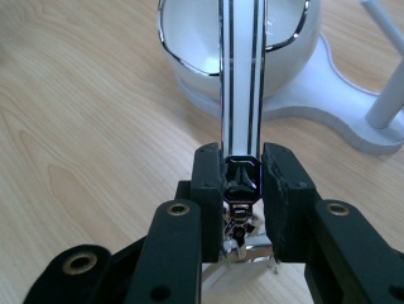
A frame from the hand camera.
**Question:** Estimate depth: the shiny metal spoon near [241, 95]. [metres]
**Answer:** ~0.092 m

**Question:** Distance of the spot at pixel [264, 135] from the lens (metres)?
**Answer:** ~0.253 m

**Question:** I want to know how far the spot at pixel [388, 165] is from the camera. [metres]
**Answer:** ~0.223 m

